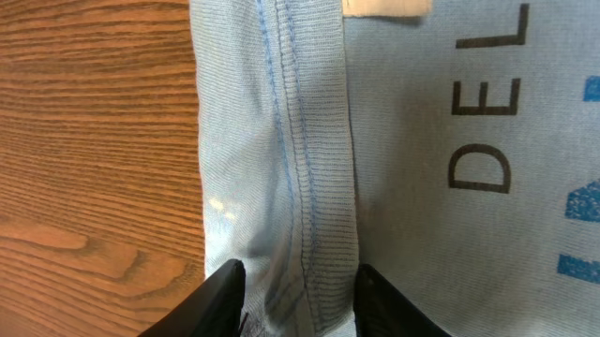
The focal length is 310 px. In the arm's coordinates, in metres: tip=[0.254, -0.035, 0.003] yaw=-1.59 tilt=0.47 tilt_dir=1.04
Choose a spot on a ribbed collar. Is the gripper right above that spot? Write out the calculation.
Ribbed collar: at (319, 168)
Spot straight below the gripper: (298, 276)
Offset right in the image ≈ 0.004 m
Offset up in the image ≈ 0.034 m
Image right, in the arm's axes = (cos(yaw), sin(yaw)) = (cos(-1.59), sin(-1.59)) = (-0.019, -1.000)
Image up, in the arm's axes = (-sin(yaw), cos(yaw)) = (1.000, -0.019)
Move = offset right × image right + offset up × image up = 0.004 × (-0.019, -1.000) + 0.034 × (1.000, -0.019) = (0.034, -0.005) m
Goal = tip + move = (0.254, -0.035) + (0.034, -0.005) = (0.288, -0.040) m
Length of the move = √(0.034² + (-0.005)²) = 0.034 m
Lined up (within 0.02 m)? 0.034 ≥ 0.02, so no
